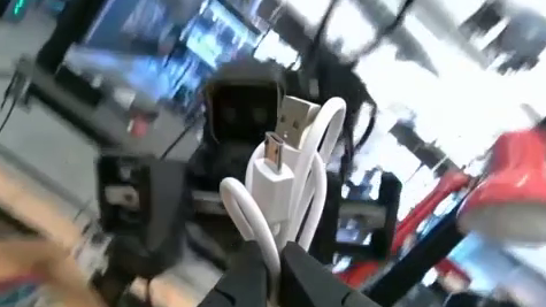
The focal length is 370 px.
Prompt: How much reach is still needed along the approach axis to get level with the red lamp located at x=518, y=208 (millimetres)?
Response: Approximately 275 mm

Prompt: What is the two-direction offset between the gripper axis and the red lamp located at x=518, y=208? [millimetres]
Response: 299 mm to the right / 100 mm down

